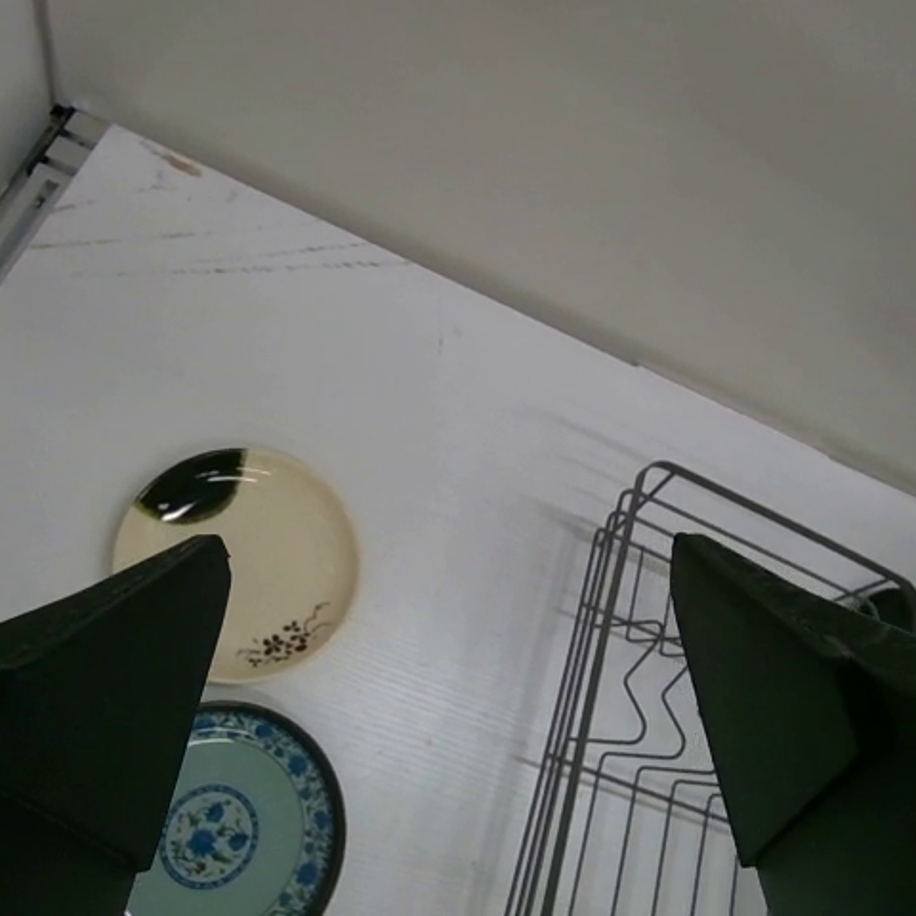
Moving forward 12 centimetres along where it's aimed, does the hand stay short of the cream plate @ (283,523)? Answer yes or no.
Yes.
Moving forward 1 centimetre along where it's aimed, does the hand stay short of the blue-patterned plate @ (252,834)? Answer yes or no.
Yes.
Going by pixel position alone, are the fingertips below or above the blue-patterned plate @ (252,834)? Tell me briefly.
In the camera image, the fingertips are above the blue-patterned plate @ (252,834).
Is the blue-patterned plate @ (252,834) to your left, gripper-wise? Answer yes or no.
Yes.
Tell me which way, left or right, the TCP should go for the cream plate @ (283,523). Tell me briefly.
Left, no doubt.
